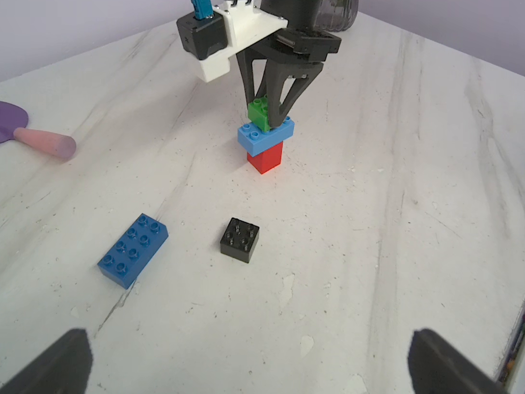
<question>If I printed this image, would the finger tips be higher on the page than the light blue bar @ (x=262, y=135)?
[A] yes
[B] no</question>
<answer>B</answer>
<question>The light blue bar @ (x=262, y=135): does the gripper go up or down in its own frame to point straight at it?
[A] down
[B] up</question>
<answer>A</answer>
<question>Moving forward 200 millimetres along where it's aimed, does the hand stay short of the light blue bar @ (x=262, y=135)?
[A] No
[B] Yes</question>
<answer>B</answer>
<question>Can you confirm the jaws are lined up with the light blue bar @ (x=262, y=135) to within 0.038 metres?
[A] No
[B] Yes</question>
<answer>A</answer>
